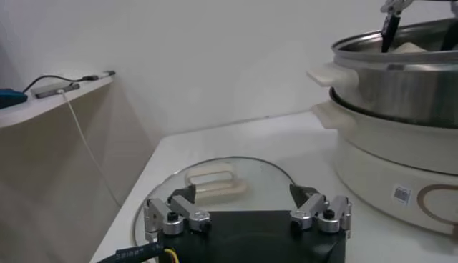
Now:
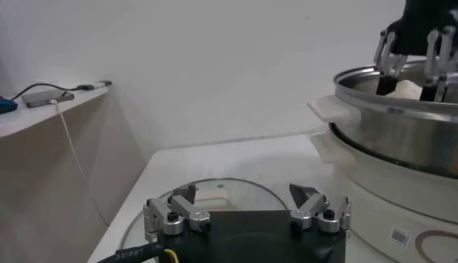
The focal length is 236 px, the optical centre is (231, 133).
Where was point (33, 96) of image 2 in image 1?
[41, 88]
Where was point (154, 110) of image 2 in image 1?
[158, 96]
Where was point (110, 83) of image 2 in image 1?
[114, 73]
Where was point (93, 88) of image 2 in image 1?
[97, 78]
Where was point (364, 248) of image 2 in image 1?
[369, 211]
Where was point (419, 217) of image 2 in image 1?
[421, 173]
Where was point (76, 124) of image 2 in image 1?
[85, 115]
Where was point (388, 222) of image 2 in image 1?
[391, 182]
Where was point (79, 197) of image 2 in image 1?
[94, 186]
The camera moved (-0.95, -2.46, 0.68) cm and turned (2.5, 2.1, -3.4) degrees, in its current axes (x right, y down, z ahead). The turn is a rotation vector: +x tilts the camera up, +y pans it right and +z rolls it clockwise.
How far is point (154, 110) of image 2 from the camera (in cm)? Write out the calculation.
In image 1: (158, 96)
Lens distortion: small
Corrected for the turn = (158, 96) rotated by (-2.5, -2.1, 3.4) degrees = (151, 102)
Parallax in y = 102 - 110 = -8 px, too small to triangulate
Estimated depth ~ 68.1 cm
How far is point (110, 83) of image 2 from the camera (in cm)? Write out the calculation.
In image 1: (114, 73)
Lens distortion: small
Corrected for the turn = (114, 73) rotated by (-2.5, -2.1, 3.4) degrees = (108, 76)
Parallax in y = 76 - 83 = -7 px, too small to triangulate
Estimated depth ~ 64.7 cm
